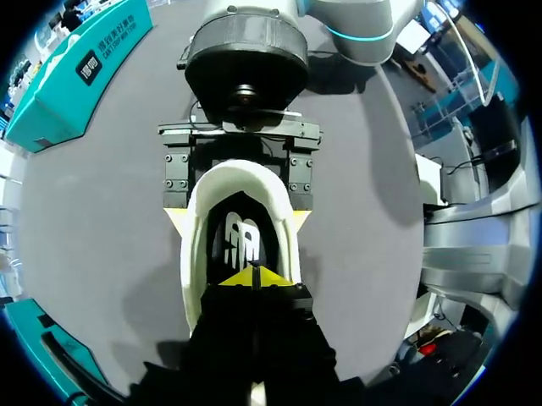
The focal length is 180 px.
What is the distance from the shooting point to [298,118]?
12.7 cm

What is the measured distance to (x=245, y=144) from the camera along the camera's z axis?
0.674ft

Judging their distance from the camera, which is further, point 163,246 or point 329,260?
point 329,260

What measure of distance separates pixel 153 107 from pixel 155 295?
0.251m

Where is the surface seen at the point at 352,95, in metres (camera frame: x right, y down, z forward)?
(0.157, -0.188, 0.247)

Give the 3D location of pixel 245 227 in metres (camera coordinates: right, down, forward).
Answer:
(-0.015, 0.022, 0.148)

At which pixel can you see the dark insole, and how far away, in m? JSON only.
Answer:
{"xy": [242, 238], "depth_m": 0.146}

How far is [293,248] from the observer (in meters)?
0.102

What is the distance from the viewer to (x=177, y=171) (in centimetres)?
12.9

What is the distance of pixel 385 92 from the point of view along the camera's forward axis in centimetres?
26.9

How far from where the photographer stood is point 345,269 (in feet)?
0.651

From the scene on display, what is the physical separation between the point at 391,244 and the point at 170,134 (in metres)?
0.305

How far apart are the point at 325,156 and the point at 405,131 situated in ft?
0.737

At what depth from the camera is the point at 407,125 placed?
0.262 m

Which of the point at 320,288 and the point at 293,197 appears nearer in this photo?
the point at 293,197

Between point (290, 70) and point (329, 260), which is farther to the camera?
point (329, 260)

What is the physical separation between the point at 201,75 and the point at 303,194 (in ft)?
0.375

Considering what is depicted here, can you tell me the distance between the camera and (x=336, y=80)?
248 mm
